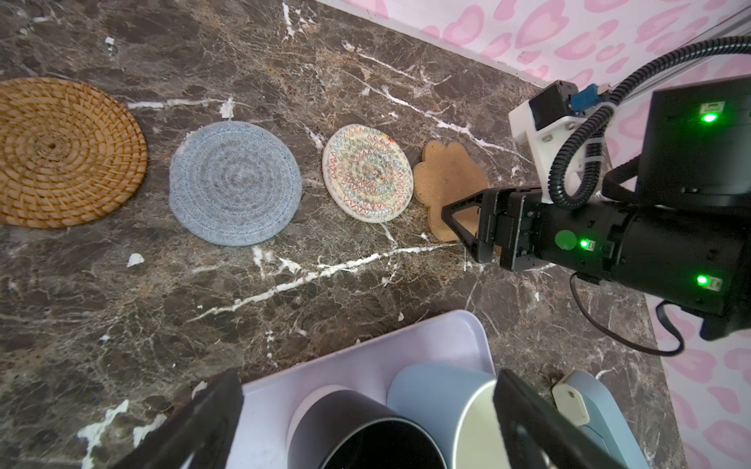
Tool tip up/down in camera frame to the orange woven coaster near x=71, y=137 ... Up
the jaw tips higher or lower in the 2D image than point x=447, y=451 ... Higher
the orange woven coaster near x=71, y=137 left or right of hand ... Left
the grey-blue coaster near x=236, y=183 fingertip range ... 7.8 in
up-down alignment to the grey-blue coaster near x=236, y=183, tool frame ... 0.9 in up
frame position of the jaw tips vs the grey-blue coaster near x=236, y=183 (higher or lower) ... Lower
